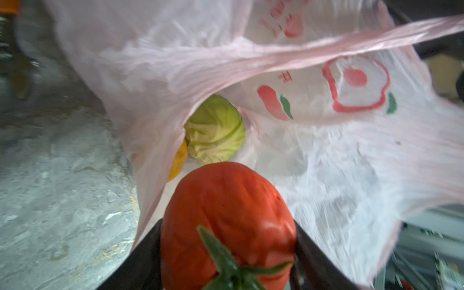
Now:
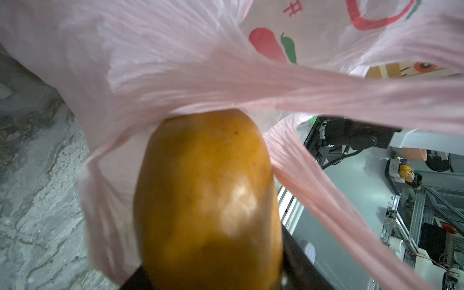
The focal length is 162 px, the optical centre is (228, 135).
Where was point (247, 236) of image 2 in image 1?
moved
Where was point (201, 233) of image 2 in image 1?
moved
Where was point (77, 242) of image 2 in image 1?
out of view
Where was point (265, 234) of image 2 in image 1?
moved
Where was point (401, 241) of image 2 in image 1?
out of view
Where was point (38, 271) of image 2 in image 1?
out of view
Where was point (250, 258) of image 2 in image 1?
moved
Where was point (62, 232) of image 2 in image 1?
out of view
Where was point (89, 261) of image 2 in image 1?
out of view
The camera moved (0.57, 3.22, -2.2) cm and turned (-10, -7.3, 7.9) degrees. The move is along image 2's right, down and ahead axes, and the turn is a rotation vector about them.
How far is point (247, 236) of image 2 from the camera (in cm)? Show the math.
Match in image 1: it moved, so can't triangulate
Depth by eye ≈ 5.9 cm
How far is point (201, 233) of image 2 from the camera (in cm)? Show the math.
Match in image 1: it moved, so can't triangulate
Depth by eye ≈ 5.5 cm
